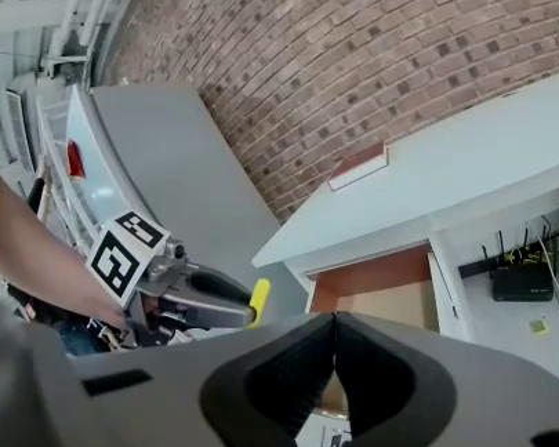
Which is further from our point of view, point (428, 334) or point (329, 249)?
point (329, 249)

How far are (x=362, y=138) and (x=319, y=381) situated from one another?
840 mm

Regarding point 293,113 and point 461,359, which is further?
point 293,113

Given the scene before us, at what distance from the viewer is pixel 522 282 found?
45.7 cm

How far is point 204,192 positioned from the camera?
2.817ft

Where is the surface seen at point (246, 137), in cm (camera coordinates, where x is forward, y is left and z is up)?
(102.7, 17.8, 42.7)

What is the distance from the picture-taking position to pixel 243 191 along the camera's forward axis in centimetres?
101.2

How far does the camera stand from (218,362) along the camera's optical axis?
0.060 metres

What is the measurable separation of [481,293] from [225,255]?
3.596 ft

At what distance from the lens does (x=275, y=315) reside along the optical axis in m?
0.887

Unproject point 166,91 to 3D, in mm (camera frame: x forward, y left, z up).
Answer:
(834, 537, 567)

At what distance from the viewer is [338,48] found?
2.029ft

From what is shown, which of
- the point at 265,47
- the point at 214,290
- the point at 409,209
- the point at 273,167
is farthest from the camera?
the point at 273,167

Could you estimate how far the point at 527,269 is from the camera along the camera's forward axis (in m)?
0.463

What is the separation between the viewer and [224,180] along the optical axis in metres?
0.947

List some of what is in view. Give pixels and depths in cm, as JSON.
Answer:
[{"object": "yellow handle", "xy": [258, 298], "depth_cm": 24.9}, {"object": "router", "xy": [518, 277], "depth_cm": 48.2}]

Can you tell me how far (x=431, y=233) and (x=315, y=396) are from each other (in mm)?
307

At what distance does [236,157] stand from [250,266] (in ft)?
1.933
